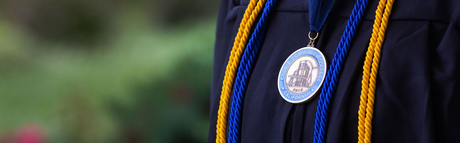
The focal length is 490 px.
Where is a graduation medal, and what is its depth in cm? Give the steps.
Location: (302, 74)
Opposite edges: (289, 101), (318, 34)
Span in pixels = √((318 − 289)² + (101 − 34)²) = 73 px
True span ≈ 8.0 cm
Depth = focal length × true span ÷ span in pixels = 490 × 8.0 ÷ 73 = 53.7 cm
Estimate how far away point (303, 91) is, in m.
0.520
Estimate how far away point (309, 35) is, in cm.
54.0
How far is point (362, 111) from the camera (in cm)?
47.5
